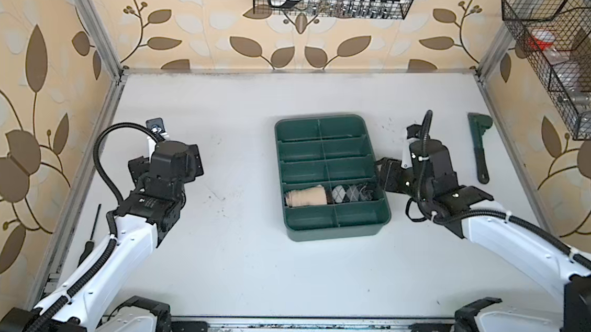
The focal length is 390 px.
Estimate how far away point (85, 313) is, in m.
0.434
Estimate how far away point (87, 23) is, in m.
1.095
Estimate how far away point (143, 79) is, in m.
1.217
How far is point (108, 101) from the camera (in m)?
1.214
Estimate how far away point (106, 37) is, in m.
1.169
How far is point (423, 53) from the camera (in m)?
1.194
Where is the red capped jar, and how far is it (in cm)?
(542, 39), 82.1 cm
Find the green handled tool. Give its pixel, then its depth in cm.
(477, 123), 107.3 cm
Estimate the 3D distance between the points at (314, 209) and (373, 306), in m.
0.229
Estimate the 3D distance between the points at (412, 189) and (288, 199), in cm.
28.2
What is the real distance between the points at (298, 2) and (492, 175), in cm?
65.6
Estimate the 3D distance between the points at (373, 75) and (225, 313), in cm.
79.8
